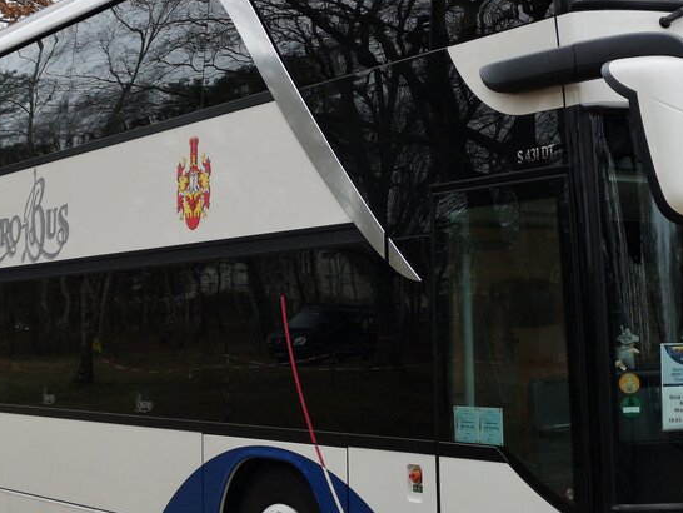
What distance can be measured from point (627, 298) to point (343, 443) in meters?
2.01

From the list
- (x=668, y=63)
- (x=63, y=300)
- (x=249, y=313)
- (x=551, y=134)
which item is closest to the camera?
(x=668, y=63)

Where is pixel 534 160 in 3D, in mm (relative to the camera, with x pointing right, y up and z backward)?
(770, 381, -5021)

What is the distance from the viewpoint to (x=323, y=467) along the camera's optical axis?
6339 millimetres

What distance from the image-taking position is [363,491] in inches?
238

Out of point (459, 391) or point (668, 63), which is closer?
point (668, 63)

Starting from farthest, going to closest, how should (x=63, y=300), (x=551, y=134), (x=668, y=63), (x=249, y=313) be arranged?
(x=63, y=300) > (x=249, y=313) > (x=551, y=134) > (x=668, y=63)

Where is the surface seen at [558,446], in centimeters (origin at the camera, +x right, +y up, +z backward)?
(84, -73, -487)

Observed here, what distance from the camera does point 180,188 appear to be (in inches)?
299

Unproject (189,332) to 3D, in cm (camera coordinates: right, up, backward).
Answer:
(-88, -44, -746)

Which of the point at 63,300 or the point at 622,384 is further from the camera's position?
the point at 63,300

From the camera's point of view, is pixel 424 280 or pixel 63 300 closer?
pixel 424 280

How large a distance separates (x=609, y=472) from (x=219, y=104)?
11.5ft

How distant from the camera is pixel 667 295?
468 centimetres

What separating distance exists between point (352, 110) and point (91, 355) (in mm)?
3227

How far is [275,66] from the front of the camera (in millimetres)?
6776

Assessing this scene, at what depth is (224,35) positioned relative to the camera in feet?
23.8

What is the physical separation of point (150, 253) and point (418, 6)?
9.20ft

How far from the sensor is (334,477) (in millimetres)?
6252

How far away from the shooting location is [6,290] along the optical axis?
980cm

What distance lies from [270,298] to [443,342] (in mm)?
1476

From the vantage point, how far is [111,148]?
27.4ft

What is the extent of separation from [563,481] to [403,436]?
1.10m
